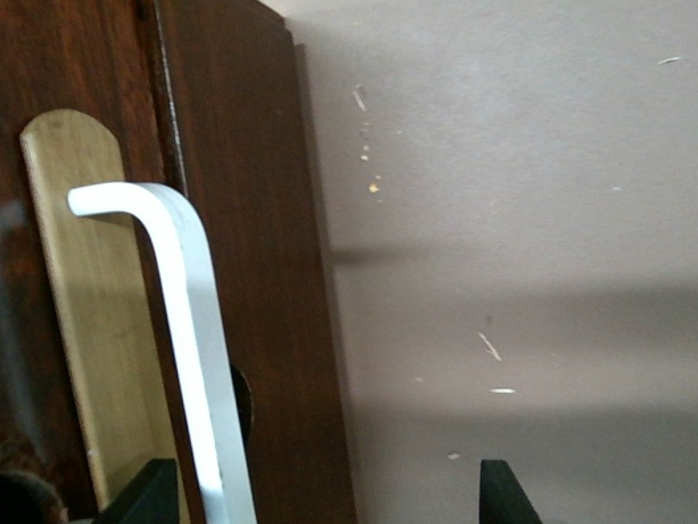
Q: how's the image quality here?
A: it's a bit soft and grainy, with dim, uneven lighting.
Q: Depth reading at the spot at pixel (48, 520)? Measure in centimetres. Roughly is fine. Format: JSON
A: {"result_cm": 12}
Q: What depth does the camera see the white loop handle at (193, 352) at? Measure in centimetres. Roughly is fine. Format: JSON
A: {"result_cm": 13}
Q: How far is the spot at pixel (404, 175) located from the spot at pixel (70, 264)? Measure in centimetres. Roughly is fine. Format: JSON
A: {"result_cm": 17}
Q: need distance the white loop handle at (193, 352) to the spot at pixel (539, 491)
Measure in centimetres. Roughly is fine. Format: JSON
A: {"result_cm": 22}
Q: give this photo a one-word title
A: handle
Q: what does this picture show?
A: a tilted close-up of a white bent handle on a tan backing plate, fixed to dark brown wood beside a scuffed grey wall, with dark gripper tips at the bottom edge.
